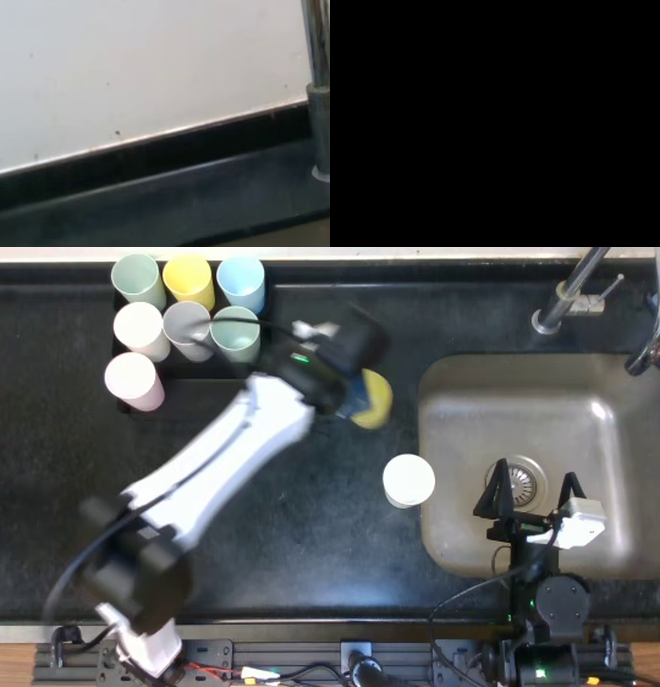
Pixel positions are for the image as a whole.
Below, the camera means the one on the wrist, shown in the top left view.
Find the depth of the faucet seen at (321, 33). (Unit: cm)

Close to 34.0 centimetres.

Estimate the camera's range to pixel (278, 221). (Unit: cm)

It's about 34.4 centimetres away.

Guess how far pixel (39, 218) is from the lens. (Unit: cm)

Around 47.3 centimetres.

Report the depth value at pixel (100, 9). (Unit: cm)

45.0 centimetres.

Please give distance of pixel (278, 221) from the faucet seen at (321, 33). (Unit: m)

Around 0.159 metres.

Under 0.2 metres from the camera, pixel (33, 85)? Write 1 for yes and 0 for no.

0

